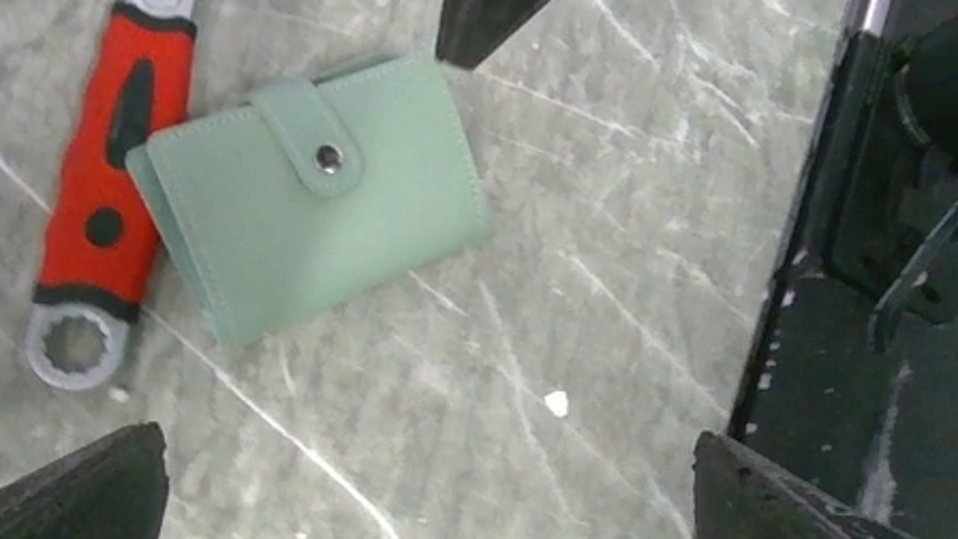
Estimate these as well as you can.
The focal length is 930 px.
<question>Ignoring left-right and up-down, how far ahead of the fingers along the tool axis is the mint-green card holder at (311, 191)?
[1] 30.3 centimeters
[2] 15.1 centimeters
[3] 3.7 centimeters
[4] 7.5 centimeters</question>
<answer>2</answer>
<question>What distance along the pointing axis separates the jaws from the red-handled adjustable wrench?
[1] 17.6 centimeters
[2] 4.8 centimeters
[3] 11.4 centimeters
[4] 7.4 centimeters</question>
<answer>1</answer>
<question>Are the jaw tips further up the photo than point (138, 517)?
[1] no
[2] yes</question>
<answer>2</answer>
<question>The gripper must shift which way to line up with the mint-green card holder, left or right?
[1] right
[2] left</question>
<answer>2</answer>
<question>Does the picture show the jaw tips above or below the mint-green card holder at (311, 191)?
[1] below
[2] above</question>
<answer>1</answer>
